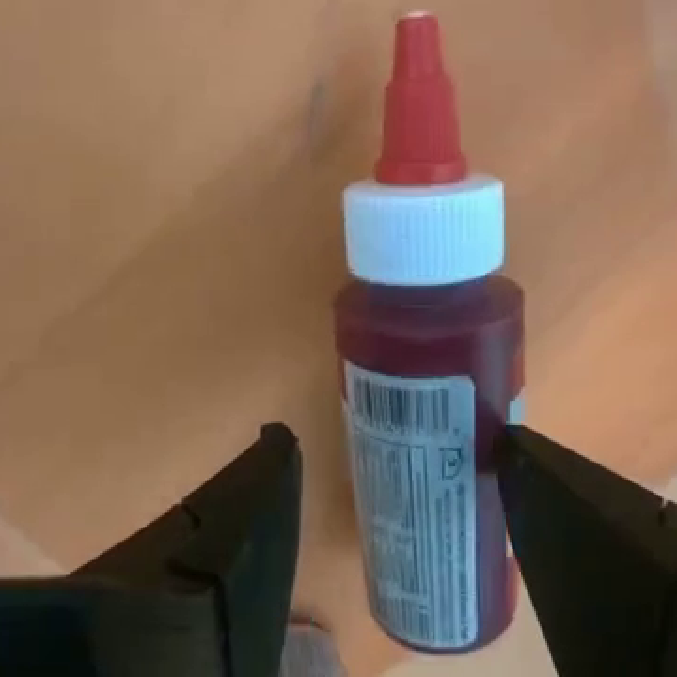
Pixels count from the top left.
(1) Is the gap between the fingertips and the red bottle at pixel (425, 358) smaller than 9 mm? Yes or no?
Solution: no
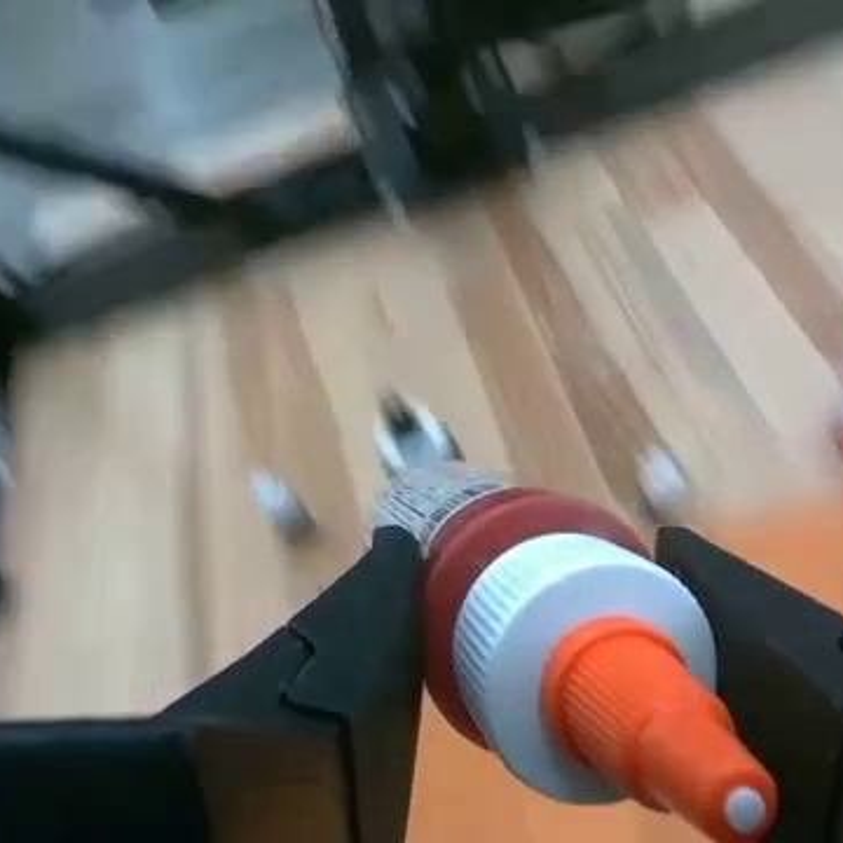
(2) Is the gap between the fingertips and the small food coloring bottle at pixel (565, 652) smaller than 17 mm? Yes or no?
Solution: no
